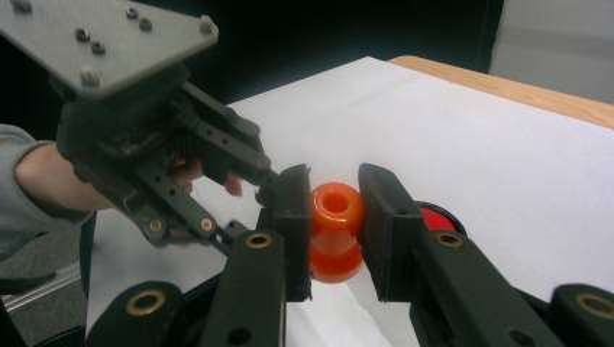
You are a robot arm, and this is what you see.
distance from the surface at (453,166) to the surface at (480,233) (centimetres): 9
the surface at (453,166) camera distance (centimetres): 31
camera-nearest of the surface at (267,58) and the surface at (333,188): surface at (333,188)
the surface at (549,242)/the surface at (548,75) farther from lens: surface at (548,75)
